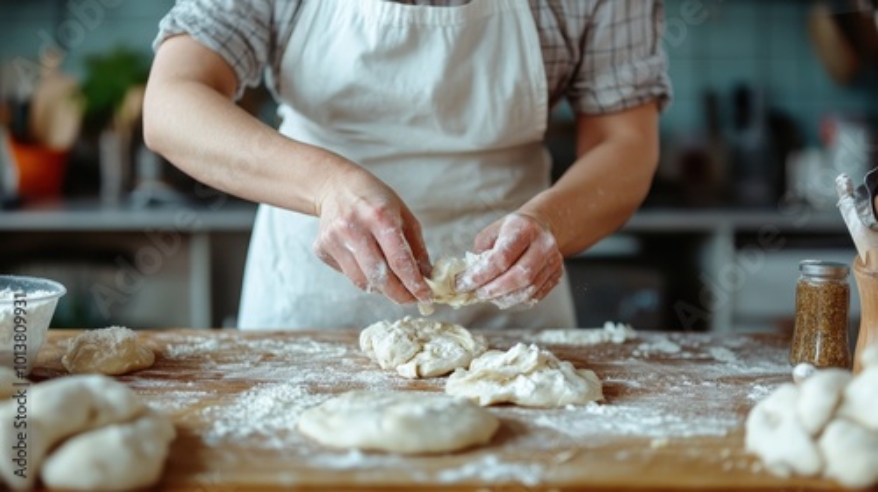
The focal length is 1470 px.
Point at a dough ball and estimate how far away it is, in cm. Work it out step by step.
Pixel: (397, 422)
Opposite edges: (299, 420), (499, 424)
Span in the image = √((499 - 299)² + (424 - 420)²) = 200 px
Physical span ≈ 16.5 cm
Distance = focal length · physical span / span in the image = 1470 · 16.5 / 200 = 121.3 cm
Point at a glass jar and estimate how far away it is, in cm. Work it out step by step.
Pixel: (822, 315)
Opposite edges: (820, 366), (822, 262)
Span in the image = √((822 - 820)² + (366 - 262)²) = 104 px
Physical span ≈ 10.1 cm
Distance = focal length · physical span / span in the image = 1470 · 10.1 / 104 = 142.8 cm
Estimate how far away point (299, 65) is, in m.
1.671
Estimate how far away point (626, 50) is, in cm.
170.6
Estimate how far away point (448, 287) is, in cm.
142.0
